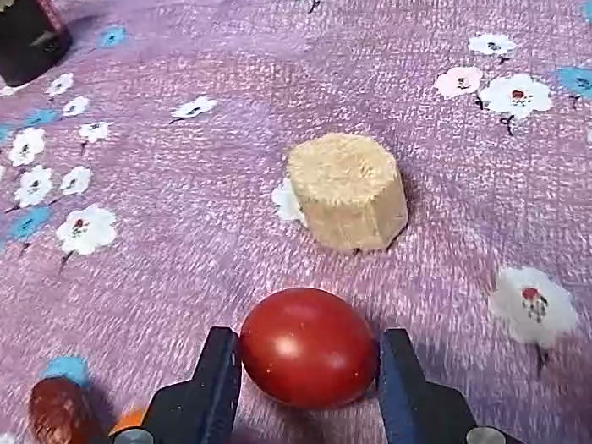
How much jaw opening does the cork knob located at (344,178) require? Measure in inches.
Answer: 1.2 in
